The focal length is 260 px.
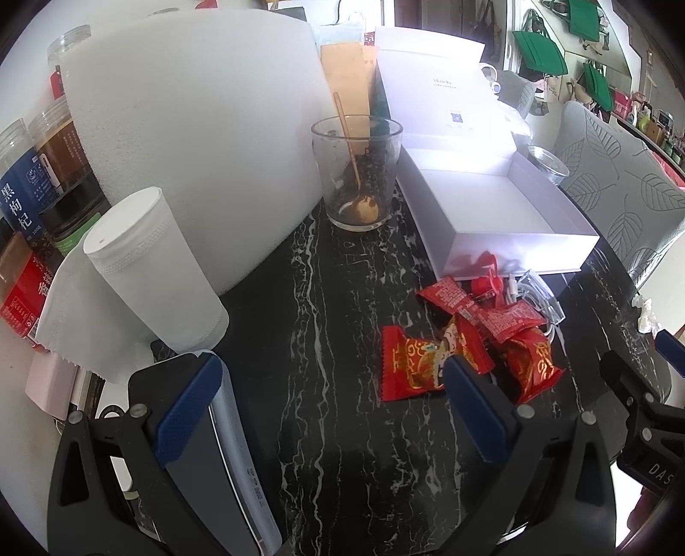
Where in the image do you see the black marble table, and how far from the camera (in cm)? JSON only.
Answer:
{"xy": [343, 321], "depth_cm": 21.0}

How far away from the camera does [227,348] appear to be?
0.197 meters

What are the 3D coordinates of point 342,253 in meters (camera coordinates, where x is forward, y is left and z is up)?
(0.260, -0.009, 0.022)

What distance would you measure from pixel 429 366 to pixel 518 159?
38.6 cm

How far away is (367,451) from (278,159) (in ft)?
0.851

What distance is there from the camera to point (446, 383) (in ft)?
0.332

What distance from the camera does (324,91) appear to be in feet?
0.987

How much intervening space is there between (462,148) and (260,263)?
337 mm

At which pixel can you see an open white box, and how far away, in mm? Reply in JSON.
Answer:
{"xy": [514, 252], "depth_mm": 203}

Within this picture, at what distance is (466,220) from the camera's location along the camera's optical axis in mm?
284

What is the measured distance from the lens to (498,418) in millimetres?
60

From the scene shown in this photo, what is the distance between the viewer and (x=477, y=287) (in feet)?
0.664

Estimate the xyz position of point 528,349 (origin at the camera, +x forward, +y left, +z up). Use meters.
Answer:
(0.143, -0.138, -0.052)

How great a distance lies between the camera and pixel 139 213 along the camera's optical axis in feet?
0.355

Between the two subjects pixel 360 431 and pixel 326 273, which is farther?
pixel 326 273

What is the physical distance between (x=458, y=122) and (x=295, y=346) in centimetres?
39.2

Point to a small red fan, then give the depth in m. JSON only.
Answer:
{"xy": [486, 278], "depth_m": 0.200}

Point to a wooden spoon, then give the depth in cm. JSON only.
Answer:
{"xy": [367, 209], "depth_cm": 25.6}

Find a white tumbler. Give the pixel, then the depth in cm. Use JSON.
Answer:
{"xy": [159, 270], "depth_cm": 12.9}

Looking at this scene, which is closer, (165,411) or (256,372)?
(165,411)

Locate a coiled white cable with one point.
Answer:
(540, 300)

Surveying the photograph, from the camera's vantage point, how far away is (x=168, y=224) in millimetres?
128

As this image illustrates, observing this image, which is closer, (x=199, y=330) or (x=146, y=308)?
(x=146, y=308)
